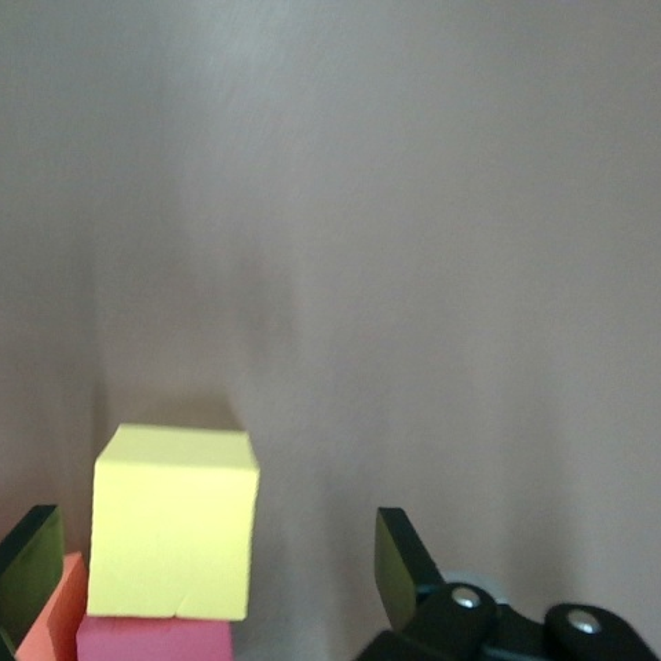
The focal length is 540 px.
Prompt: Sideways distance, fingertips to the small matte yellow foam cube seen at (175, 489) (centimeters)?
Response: I'd say 1.7 centimeters left.

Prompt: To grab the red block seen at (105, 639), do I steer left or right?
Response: Easy: left.

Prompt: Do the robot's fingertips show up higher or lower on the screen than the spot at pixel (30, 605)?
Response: The robot's fingertips are higher in the picture.

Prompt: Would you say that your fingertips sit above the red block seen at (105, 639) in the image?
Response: Yes.

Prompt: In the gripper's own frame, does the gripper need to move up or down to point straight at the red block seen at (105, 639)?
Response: The gripper should go down.

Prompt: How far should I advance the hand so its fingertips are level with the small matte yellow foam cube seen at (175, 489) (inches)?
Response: About 1.0 inches along the axis.

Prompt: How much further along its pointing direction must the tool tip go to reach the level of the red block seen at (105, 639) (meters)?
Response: Around 0.022 meters to go.

